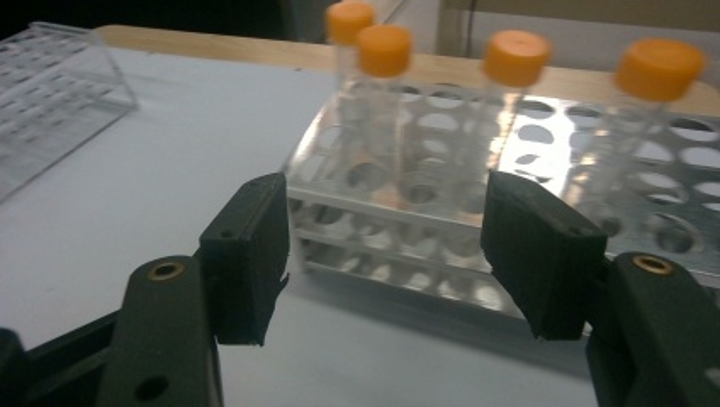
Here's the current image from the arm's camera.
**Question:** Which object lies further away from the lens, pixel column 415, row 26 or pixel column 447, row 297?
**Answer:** pixel column 415, row 26

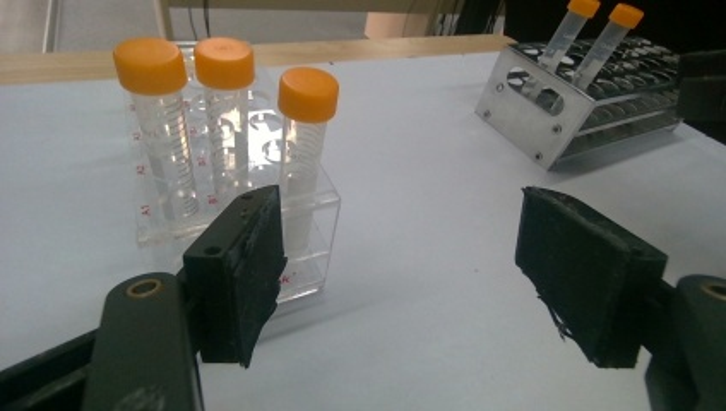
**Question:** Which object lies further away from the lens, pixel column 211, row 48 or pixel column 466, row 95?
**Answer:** pixel column 466, row 95

